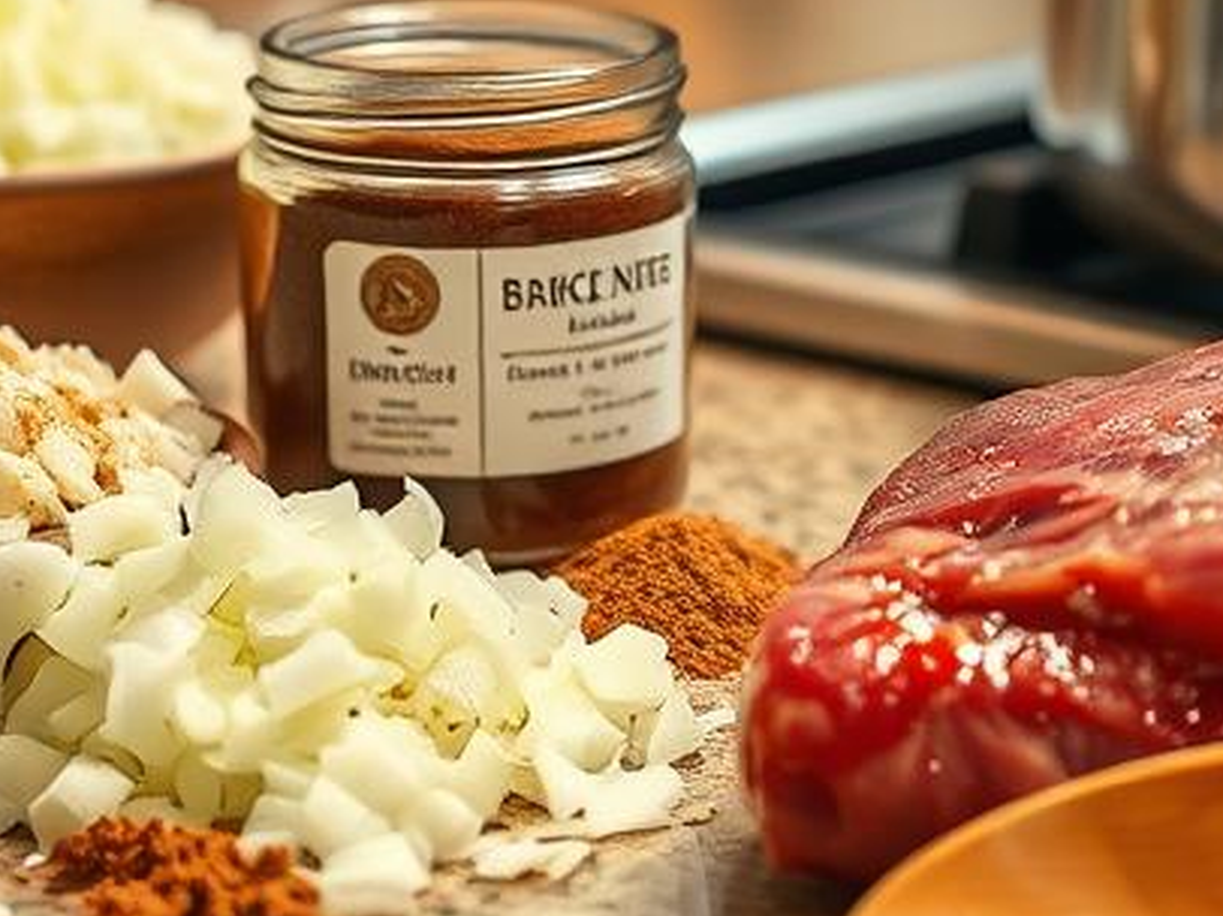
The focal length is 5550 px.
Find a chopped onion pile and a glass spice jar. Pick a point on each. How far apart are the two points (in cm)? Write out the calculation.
Chopped onion pile: pixel (290, 691), depth ≈ 88.5 cm
Glass spice jar: pixel (471, 263), depth ≈ 97.4 cm
Offset across the image ≈ 7.0 cm
Depth offset = 97.4 - 88.5 = 8.9 cm
Straight-line distance = √(offset across the image² + depth offset²) = √(7.0² + 8.9²) = 11.3 cm
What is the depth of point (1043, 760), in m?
0.852
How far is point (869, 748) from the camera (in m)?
0.853
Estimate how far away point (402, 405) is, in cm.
98.2
